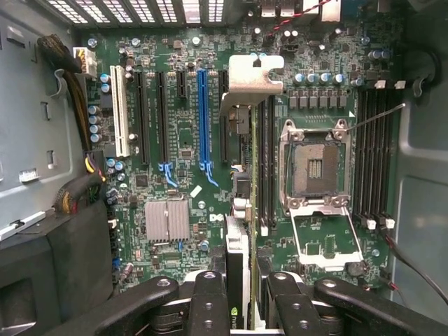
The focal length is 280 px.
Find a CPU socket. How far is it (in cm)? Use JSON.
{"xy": [313, 155], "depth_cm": 28.9}
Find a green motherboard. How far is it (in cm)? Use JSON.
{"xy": [166, 52], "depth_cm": 27.0}
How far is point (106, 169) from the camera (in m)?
0.278
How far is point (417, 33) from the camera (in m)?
0.264
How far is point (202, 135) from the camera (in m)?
0.277
